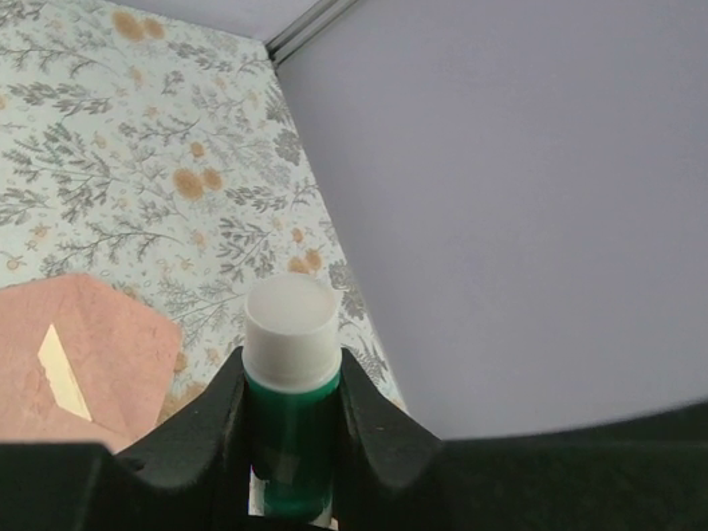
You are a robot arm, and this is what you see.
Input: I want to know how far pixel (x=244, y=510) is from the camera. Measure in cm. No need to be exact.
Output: 12 centimetres
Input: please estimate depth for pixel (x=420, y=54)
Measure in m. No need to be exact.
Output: 0.81 metres
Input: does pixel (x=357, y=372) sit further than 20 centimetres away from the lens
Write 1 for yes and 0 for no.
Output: 0
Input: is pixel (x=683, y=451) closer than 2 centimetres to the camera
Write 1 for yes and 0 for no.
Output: 0
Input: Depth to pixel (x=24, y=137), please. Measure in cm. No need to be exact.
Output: 50 centimetres
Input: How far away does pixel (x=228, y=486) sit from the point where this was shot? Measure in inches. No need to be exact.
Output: 4 inches
